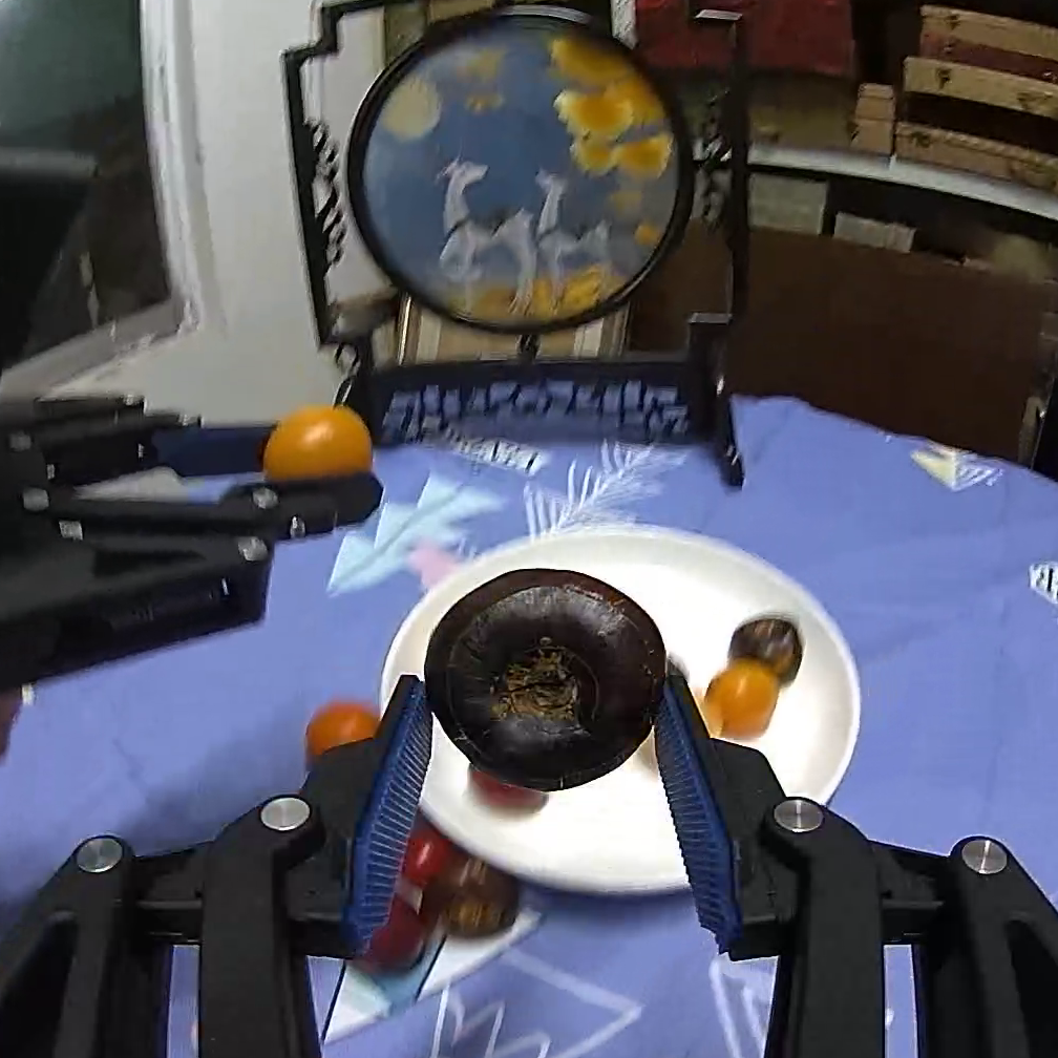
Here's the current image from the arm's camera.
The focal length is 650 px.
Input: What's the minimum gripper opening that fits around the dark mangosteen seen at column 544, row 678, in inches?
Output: 1.7 in or so.
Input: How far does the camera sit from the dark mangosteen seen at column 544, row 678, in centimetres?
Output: It's roughly 11.3 cm from the lens.
